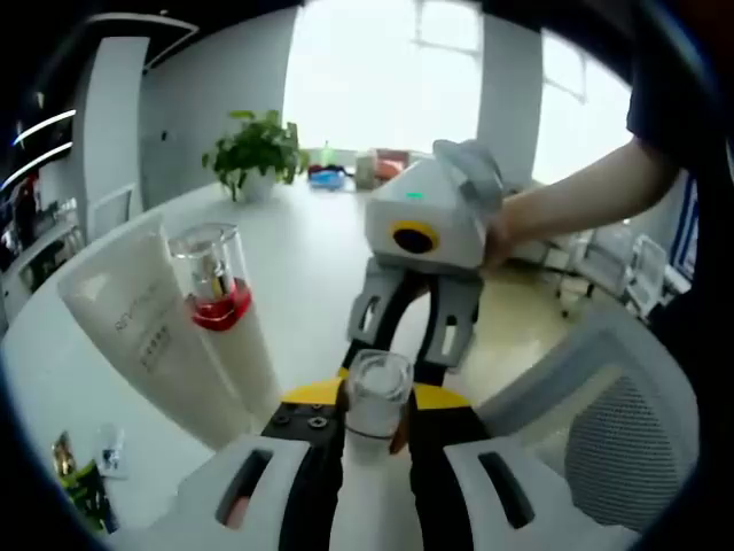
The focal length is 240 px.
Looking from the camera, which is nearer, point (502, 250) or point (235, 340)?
point (235, 340)

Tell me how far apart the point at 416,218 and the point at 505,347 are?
1.615 meters

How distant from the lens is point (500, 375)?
1207 millimetres

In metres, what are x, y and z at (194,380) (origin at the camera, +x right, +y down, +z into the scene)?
(-0.090, 0.054, 0.090)

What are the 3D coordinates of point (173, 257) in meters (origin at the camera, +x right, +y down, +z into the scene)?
(-0.094, -0.008, 0.086)

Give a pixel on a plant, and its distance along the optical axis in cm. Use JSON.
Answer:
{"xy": [256, 145], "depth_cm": 63.6}

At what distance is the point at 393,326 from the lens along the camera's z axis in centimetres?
17.6

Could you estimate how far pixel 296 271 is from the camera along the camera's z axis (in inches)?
15.71

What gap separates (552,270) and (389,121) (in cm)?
229.5

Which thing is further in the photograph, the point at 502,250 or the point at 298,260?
the point at 298,260

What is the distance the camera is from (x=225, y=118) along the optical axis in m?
1.847

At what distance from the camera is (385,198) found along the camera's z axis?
0.410ft

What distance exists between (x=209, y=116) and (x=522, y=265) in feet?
12.809

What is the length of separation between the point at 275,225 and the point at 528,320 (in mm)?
1867

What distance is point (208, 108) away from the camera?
1.751 meters

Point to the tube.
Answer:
(155,339)

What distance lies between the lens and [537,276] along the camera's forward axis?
2.249m

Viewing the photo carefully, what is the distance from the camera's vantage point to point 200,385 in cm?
9.4

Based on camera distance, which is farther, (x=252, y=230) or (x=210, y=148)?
(x=210, y=148)
